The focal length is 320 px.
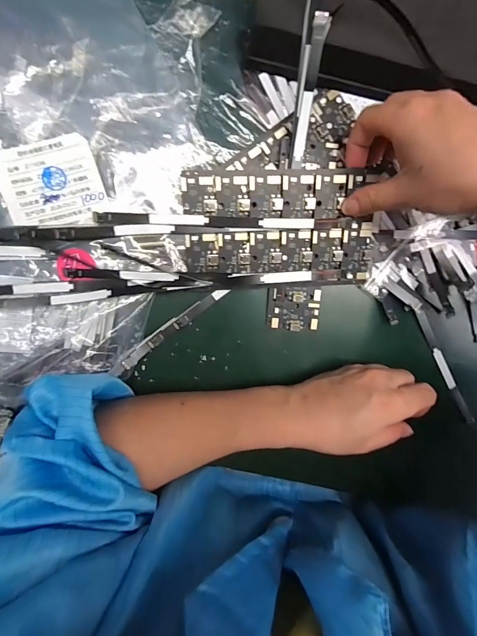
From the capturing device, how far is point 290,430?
206mm

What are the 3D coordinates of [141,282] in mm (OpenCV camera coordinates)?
(-65, -24, 215)

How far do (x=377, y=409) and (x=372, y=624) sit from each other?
0.10 meters

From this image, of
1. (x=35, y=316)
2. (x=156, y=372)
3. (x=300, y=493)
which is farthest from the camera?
(x=300, y=493)

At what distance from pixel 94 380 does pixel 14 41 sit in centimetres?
20.9

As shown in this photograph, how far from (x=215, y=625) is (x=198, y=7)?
35.1 centimetres

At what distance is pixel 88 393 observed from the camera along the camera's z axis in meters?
0.17

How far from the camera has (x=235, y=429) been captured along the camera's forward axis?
201 mm

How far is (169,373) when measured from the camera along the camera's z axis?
0.24m

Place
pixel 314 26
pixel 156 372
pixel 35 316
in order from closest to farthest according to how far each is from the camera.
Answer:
pixel 314 26 → pixel 35 316 → pixel 156 372

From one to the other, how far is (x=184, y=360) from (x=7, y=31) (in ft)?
0.76

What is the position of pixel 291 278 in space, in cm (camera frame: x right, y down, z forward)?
(3.8, -2.8, 22.7)

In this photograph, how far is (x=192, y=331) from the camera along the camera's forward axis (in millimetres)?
239

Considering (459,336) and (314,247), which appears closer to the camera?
(314,247)

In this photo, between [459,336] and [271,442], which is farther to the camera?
[459,336]

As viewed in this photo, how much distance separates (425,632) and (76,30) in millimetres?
378

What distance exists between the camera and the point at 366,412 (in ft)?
0.66

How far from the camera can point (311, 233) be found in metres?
0.23

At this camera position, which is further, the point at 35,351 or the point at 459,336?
the point at 459,336

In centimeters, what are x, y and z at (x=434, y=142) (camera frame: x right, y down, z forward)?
(9.7, -8.7, 15.8)

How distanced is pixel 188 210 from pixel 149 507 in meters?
0.19

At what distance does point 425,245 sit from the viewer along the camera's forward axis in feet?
0.78

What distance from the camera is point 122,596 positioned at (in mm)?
142
